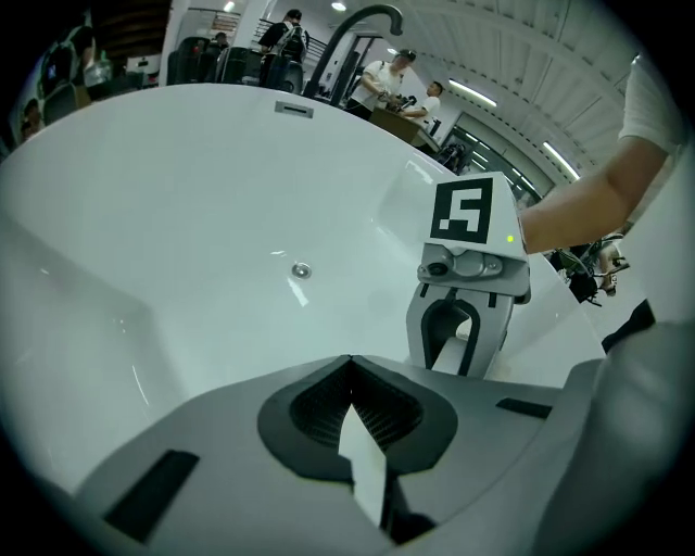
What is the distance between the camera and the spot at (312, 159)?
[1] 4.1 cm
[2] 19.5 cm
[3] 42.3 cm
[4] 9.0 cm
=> 3
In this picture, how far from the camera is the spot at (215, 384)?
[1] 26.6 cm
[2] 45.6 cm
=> 1
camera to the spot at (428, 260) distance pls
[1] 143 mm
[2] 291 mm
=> 1
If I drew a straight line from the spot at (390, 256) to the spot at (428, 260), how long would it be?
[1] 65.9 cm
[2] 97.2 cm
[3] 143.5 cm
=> 1
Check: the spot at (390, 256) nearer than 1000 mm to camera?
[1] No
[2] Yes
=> 2
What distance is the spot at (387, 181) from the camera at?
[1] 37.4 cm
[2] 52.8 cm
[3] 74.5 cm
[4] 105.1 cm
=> 3
